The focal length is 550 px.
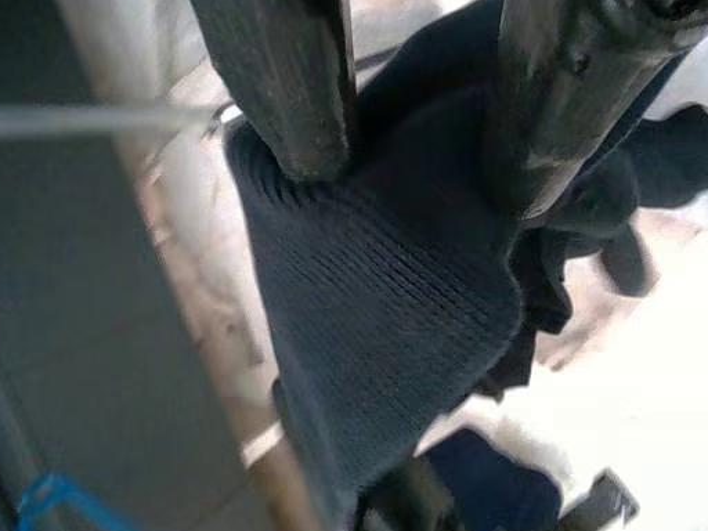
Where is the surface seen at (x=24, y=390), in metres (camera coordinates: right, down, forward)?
(-0.484, 0.184, 0.837)

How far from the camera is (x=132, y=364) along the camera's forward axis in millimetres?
932

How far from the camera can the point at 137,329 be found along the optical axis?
3.114 ft

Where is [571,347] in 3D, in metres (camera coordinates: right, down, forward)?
(0.333, 0.125, 0.838)

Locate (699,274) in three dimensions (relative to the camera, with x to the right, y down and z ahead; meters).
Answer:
(0.456, 0.012, 0.712)

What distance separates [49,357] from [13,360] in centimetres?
4.6

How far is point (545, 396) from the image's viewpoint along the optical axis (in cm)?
88.2

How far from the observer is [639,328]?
774 mm

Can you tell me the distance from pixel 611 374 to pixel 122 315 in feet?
2.566

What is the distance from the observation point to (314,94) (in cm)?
6.5

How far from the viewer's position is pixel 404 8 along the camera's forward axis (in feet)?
2.759

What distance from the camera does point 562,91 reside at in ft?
0.209

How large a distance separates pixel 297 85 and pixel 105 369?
0.944 metres

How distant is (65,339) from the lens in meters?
0.877

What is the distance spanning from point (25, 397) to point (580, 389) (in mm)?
832

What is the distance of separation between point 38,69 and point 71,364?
486mm

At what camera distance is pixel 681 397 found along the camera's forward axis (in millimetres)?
772
